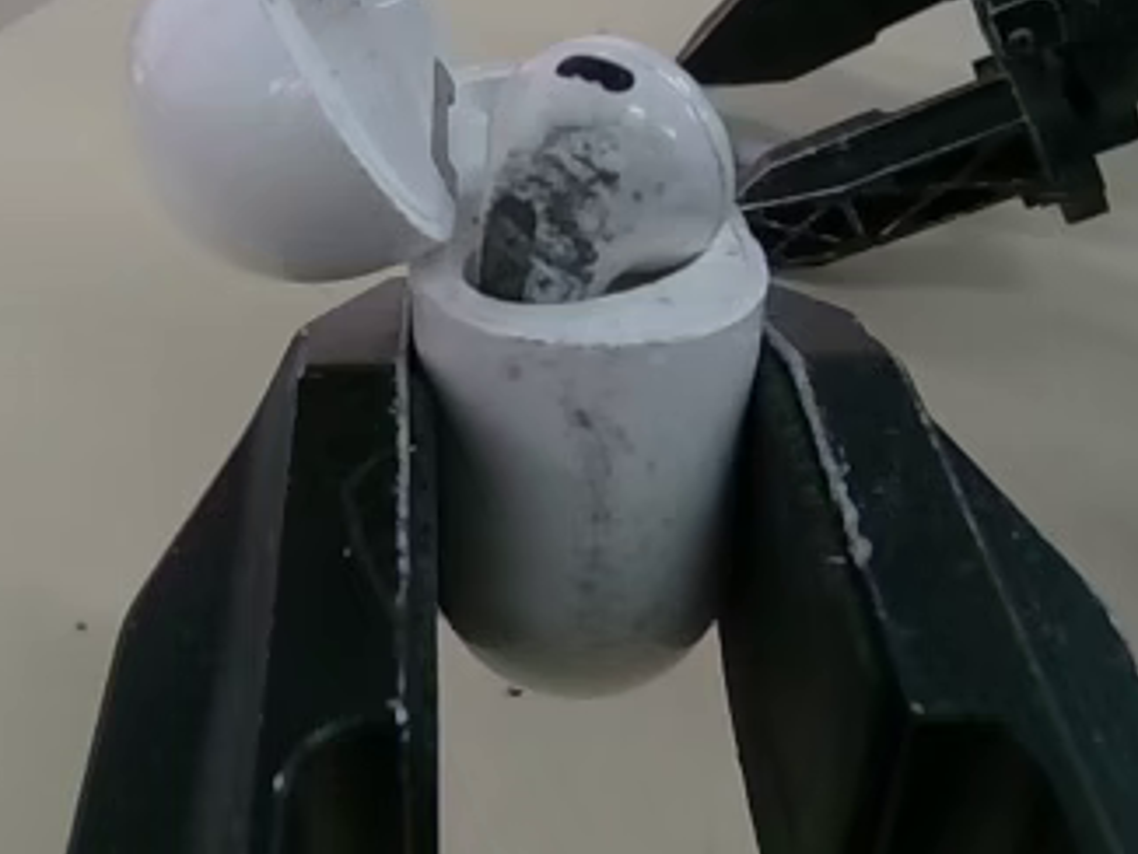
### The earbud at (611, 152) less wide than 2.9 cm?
yes

